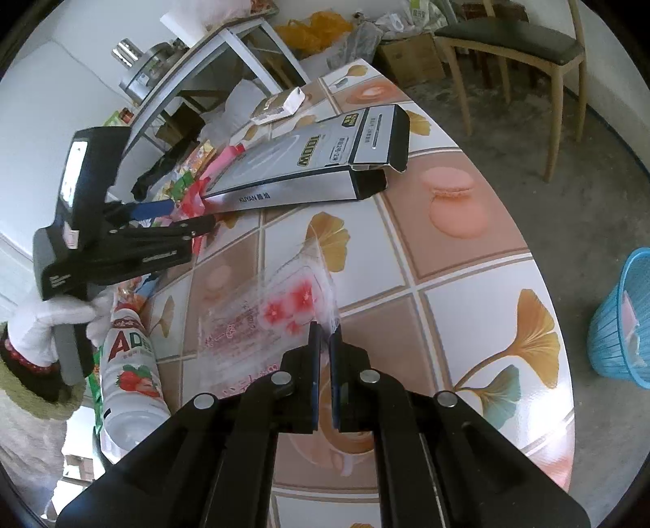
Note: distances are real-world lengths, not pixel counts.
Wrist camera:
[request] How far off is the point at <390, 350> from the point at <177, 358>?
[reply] roughly 19.4 centimetres
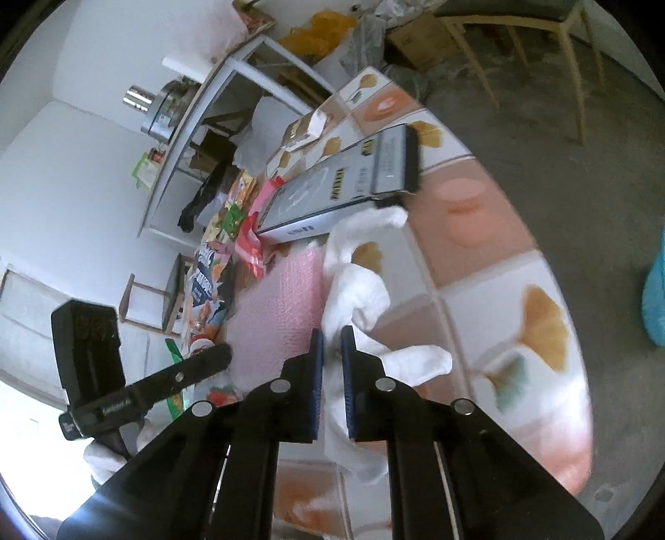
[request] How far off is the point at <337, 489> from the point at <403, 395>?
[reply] roughly 14.1 centimetres
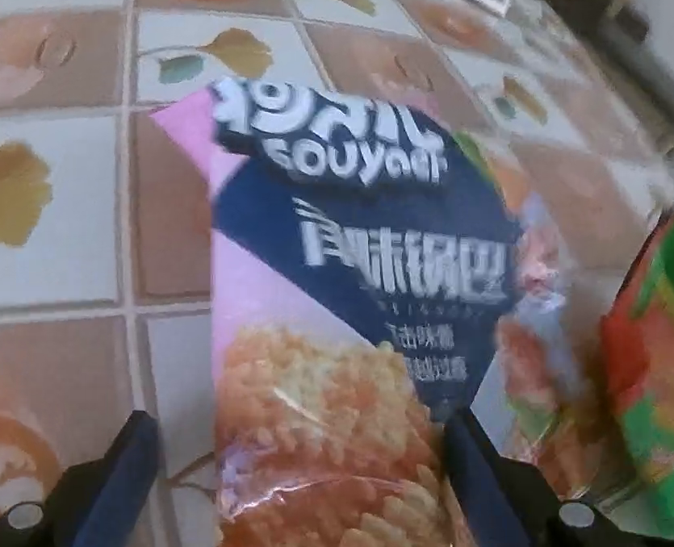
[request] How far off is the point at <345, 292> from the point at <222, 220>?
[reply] roughly 3.4 centimetres
